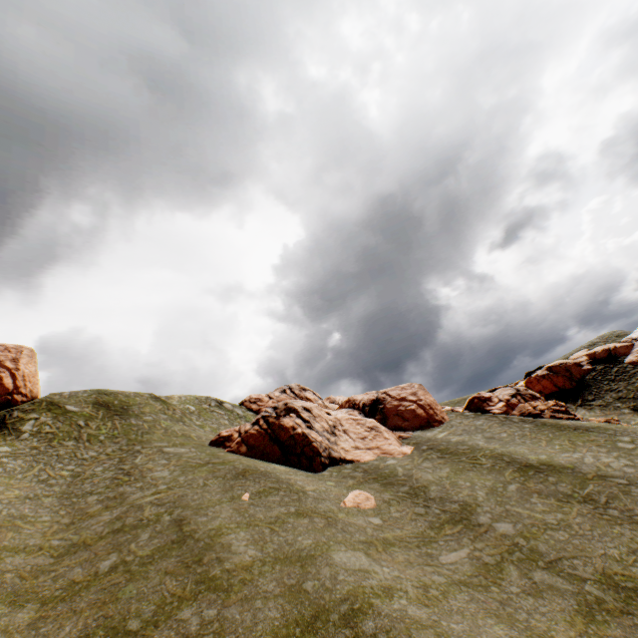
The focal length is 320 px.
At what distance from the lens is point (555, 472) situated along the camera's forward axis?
2058 centimetres

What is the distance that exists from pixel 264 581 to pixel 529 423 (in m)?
27.7

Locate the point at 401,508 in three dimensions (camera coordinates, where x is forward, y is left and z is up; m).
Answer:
(19.20, -4.95, -11.43)

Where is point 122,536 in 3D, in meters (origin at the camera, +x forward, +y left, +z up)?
(16.02, 9.88, -10.94)

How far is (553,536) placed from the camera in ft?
50.3

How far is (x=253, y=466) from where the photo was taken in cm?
2430

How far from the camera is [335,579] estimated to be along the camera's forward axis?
40.5 feet

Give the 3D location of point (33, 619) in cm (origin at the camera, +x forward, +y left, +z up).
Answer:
(1148, 1028, -1081)

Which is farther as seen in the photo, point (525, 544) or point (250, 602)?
point (525, 544)

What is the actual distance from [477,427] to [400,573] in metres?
21.6

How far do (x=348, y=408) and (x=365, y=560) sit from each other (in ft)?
77.6

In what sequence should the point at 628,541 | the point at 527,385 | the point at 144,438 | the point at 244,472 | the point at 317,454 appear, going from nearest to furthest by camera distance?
the point at 628,541, the point at 244,472, the point at 317,454, the point at 144,438, the point at 527,385

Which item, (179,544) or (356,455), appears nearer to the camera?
(179,544)

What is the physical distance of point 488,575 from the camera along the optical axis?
1362 centimetres

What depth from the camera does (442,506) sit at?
18797 millimetres

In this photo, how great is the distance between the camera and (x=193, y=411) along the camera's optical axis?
1761 inches

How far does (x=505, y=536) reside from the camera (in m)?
15.7

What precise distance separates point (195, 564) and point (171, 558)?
1415mm

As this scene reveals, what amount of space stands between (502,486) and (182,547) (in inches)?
734

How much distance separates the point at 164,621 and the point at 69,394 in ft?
123

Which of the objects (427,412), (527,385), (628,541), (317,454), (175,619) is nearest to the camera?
(175,619)

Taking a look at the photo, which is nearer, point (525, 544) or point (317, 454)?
point (525, 544)

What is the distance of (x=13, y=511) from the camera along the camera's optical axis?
18.0 metres
